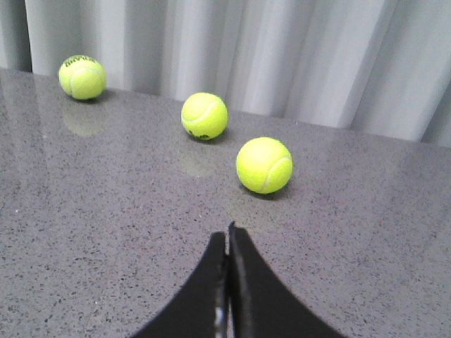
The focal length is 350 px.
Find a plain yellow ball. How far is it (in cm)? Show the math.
Pixel: (263, 158)
Opposite edges: (236, 165), (292, 165)
Size in the image = 292 - 236 = 56 px
True size: about 6.5 cm
Distance from the camera = focal length * true size / size in the image = 350 * 6.5 / 56 = 40.6 cm
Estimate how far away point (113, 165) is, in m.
0.42
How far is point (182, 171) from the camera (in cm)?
43.3
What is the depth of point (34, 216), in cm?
32.8
